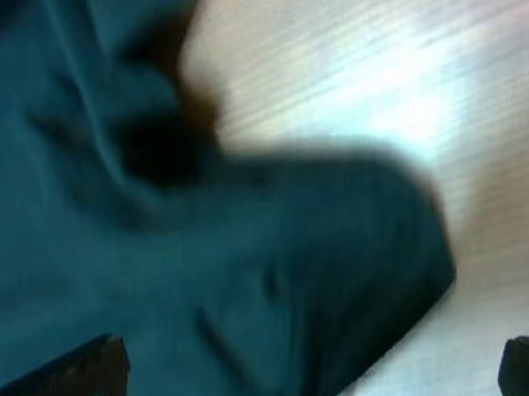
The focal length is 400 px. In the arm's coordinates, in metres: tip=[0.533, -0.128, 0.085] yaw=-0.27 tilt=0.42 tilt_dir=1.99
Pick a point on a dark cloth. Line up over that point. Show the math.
Dark cloth: at (260, 267)
Where the gripper would land: (367, 270)
Offset right in the image ≈ -0.050 m
Offset up in the image ≈ -0.003 m
Image right, in the arm's axes = (cos(yaw), sin(yaw)) = (cos(-0.27), sin(-0.27)) = (0.964, -0.267)
Image up, in the arm's axes = (-sin(yaw), cos(yaw)) = (0.267, 0.964)
Move = offset right × image right + offset up × image up = -0.050 × (0.964, -0.267) + (-0.003) × (0.267, 0.964) = (-0.049, 0.010) m
Target = tip + move = (0.533, -0.128) + (-0.049, 0.010) = (0.484, -0.118) m
Distance to move = √((-0.049)² + 0.010²) = 0.050 m
Lined up to begin with (within 0.02 m)? 0.050 ≥ 0.02, so no
